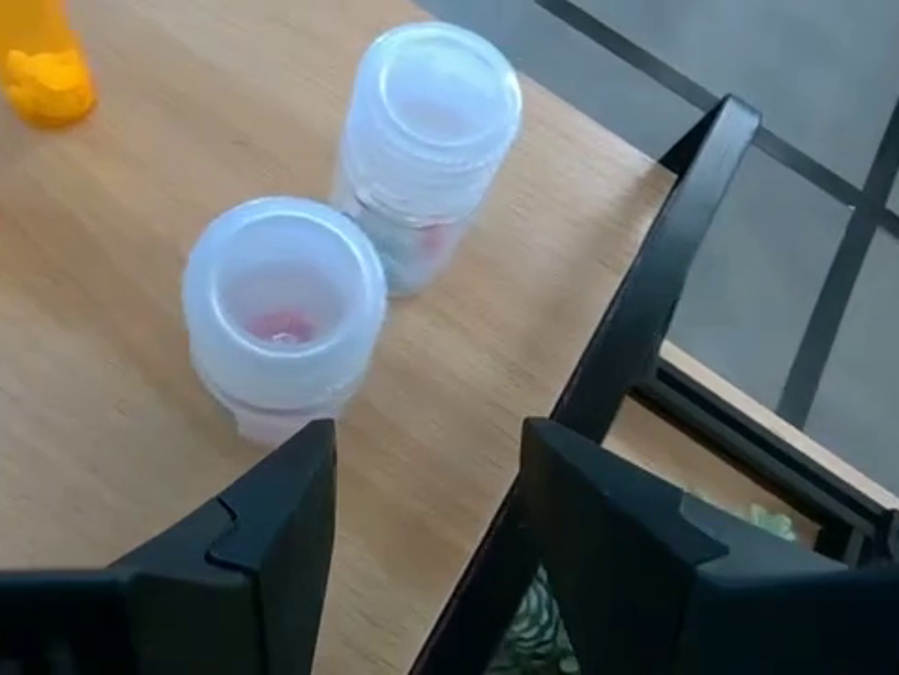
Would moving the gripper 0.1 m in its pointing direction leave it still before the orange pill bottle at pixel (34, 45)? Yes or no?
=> no
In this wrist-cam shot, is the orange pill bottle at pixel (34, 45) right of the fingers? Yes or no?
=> no
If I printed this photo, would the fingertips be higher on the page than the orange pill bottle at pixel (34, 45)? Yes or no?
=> no
